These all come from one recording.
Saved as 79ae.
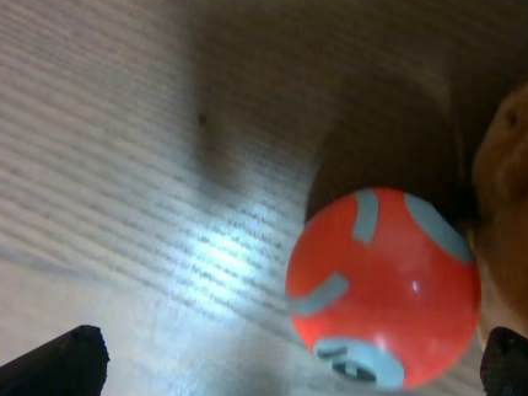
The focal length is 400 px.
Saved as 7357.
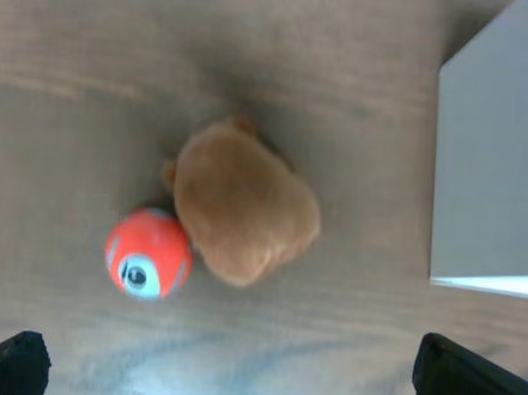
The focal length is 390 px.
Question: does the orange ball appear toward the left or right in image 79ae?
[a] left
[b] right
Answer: [b] right

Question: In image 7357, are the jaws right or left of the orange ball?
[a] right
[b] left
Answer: [a] right

